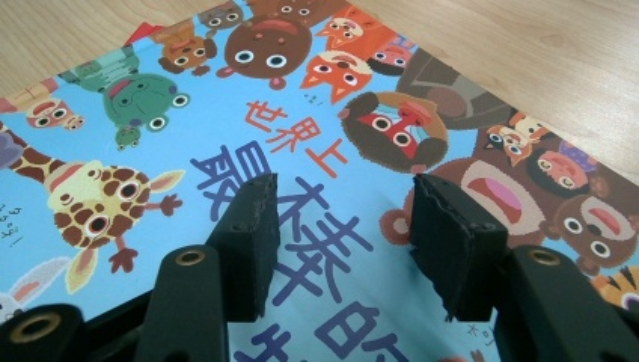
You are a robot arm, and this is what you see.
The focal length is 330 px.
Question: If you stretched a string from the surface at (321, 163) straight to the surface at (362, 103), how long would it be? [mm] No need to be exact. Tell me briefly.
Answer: Just about 36 millimetres.

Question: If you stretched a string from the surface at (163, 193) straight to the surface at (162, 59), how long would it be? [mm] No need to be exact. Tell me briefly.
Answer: Just about 76 millimetres.

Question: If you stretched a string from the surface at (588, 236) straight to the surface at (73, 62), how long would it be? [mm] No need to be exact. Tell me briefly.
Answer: Just about 260 millimetres.

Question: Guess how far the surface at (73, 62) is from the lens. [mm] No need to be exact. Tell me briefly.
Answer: 187 millimetres or so.

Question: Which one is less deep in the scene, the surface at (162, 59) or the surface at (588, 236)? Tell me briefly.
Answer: The surface at (588, 236).

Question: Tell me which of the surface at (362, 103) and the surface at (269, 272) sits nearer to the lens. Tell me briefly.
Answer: The surface at (269, 272) is nearer.

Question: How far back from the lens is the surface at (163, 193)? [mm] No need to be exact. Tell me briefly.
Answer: Looks like 118 millimetres.

